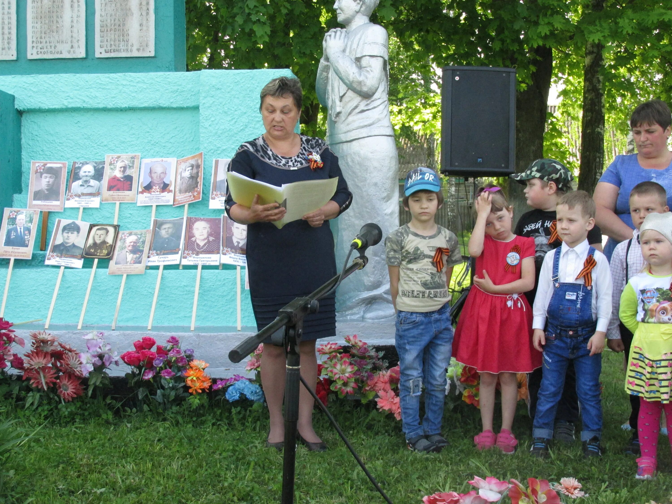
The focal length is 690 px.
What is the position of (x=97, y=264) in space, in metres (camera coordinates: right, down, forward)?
(-1.86, 0.10, 5.36)

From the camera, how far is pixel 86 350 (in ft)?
14.1

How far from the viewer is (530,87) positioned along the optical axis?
9.35 metres

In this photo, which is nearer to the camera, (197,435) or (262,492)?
(262,492)

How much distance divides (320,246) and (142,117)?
287 centimetres

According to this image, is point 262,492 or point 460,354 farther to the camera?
point 460,354

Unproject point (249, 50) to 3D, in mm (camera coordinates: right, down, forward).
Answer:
(-1037, -2425, 8289)

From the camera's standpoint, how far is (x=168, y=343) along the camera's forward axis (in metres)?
3.96

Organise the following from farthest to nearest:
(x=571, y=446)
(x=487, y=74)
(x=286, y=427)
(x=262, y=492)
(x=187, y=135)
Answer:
(x=187, y=135), (x=487, y=74), (x=571, y=446), (x=262, y=492), (x=286, y=427)

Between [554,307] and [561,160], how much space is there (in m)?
8.73

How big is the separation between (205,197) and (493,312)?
2.65 metres

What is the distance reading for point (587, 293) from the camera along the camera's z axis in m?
3.25

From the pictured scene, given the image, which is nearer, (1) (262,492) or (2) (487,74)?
(1) (262,492)

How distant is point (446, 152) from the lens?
428cm

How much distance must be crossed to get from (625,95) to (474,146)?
634cm

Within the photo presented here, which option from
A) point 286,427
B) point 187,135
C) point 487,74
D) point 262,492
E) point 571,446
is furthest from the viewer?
point 187,135

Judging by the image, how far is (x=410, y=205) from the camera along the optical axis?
3.46 meters

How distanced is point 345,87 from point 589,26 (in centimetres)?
425

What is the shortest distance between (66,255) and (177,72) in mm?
1648

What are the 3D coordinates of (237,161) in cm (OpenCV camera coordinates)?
(-45, -41, 316)

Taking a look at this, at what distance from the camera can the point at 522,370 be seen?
3.39 m

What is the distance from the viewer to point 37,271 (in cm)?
514

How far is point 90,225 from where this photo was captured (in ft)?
17.5
